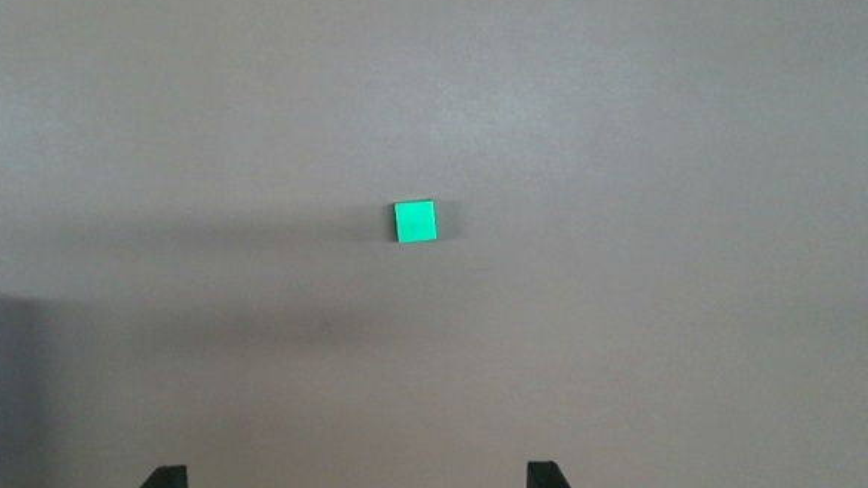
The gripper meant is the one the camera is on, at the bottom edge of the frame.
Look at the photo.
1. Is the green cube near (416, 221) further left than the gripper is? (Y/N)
N
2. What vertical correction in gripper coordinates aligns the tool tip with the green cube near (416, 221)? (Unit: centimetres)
up 6
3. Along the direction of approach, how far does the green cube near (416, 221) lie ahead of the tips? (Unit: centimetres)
37
